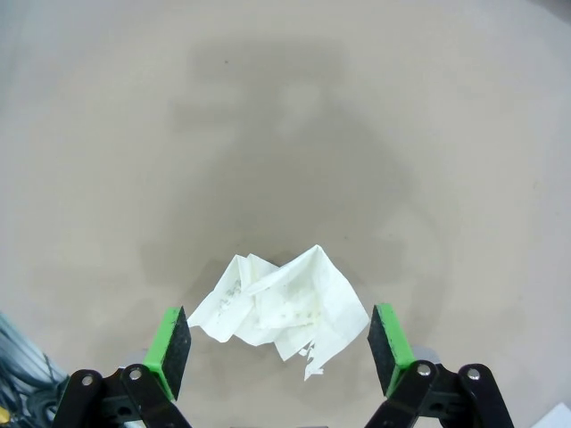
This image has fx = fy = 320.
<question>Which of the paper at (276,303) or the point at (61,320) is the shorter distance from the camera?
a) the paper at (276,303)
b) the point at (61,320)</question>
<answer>a</answer>
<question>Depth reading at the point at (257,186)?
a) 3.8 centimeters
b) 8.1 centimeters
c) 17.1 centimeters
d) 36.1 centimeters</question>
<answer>c</answer>
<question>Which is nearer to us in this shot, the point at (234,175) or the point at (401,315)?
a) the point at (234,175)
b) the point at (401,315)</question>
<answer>a</answer>
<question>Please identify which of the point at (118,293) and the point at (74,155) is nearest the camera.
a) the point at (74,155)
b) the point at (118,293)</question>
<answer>a</answer>
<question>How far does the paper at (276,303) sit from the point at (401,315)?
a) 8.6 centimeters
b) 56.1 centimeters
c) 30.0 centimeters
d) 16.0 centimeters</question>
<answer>a</answer>
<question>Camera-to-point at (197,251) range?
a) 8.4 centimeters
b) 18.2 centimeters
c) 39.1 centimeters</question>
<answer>b</answer>
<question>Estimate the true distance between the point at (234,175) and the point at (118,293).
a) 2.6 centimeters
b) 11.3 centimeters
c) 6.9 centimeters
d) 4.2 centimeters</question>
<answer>b</answer>
